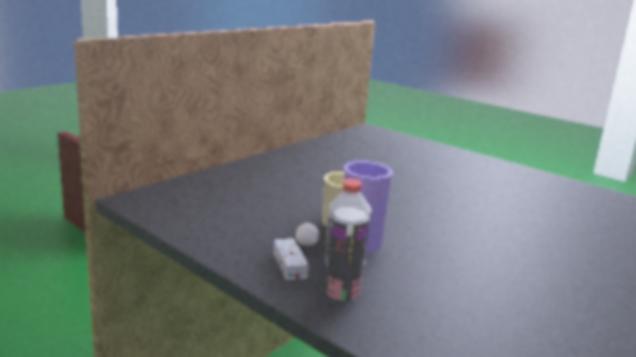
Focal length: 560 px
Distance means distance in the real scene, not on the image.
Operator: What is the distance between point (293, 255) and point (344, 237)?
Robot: about 0.139m
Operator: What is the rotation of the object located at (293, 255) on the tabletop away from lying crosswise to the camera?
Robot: about 72°
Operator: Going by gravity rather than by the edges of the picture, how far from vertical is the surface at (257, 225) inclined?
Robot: about 90°
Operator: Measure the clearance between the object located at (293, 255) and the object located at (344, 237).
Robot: about 0.038m
